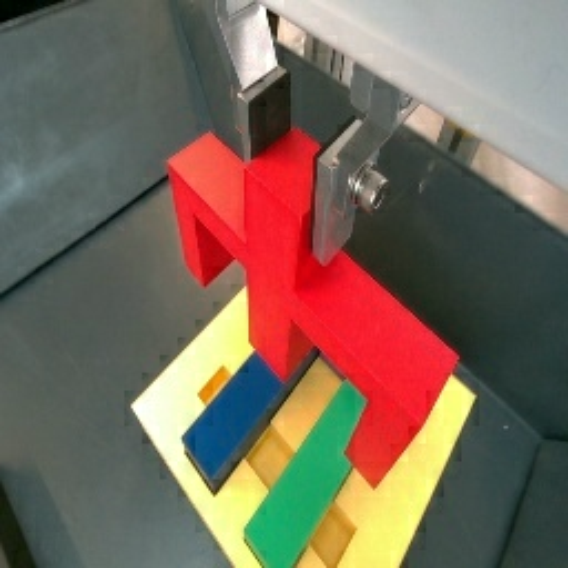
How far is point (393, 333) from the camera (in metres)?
0.141

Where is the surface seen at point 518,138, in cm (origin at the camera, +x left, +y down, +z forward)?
(-4.3, -2.0, 6.2)

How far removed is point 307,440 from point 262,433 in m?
0.050

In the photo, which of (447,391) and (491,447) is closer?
(447,391)

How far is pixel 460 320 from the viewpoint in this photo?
15.39 inches

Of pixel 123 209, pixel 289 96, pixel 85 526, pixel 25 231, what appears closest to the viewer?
pixel 289 96

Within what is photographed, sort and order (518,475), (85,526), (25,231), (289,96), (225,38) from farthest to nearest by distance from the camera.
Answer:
(25,231)
(518,475)
(85,526)
(289,96)
(225,38)

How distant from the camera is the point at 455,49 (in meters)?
0.063

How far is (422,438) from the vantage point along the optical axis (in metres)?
0.311

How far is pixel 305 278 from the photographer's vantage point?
0.495 ft

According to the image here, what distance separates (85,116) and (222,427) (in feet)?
1.265

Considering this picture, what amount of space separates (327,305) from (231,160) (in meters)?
0.085

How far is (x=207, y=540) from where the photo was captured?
0.312 meters

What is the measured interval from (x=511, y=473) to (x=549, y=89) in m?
0.395

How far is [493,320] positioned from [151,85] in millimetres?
510

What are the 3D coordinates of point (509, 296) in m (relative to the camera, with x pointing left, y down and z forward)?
(-0.233, 0.009, 0.346)

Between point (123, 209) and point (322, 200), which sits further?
point (123, 209)

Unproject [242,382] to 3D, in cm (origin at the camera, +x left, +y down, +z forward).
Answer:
(3.0, 6.4, 29.8)

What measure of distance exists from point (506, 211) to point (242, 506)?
1.026ft

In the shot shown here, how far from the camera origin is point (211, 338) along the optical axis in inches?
13.63

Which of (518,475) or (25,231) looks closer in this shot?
(518,475)

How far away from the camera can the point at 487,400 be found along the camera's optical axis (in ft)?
1.277

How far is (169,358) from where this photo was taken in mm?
393
